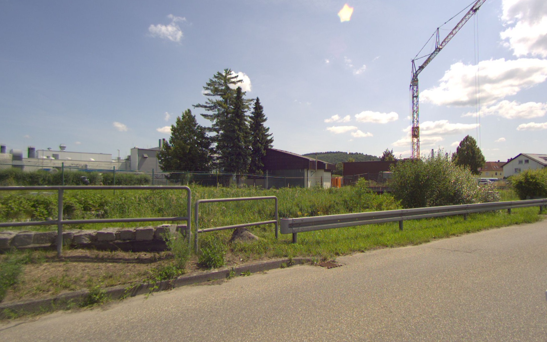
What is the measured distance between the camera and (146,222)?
14.7 metres

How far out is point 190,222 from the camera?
16687mm

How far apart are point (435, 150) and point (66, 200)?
17.0 meters

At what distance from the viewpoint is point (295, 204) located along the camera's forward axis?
72.7 ft

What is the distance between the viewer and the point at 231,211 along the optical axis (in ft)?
61.0

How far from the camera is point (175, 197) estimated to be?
1873 cm

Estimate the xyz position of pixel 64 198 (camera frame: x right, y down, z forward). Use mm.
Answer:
(-9721, 1226, 13747)

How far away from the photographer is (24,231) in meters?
9.33

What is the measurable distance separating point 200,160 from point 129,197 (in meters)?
29.2

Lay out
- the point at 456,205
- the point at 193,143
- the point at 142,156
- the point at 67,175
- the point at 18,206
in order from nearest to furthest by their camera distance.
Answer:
the point at 456,205
the point at 18,206
the point at 67,175
the point at 193,143
the point at 142,156

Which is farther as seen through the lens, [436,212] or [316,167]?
[316,167]

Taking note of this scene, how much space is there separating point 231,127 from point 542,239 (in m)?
37.7

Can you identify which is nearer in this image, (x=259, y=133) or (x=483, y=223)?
(x=483, y=223)

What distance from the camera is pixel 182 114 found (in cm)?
4648

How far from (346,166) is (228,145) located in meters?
23.2

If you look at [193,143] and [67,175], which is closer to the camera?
[67,175]

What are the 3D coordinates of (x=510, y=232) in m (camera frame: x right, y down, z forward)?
(7.00, 1.75, 8.84)

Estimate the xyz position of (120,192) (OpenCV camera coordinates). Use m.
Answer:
(-8.76, 1.16, 16.96)

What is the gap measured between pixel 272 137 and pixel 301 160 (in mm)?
6626

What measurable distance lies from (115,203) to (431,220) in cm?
1409

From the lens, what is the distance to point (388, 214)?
837 centimetres

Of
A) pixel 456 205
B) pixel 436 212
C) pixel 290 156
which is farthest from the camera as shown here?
pixel 290 156

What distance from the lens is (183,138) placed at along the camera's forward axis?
46.3 meters
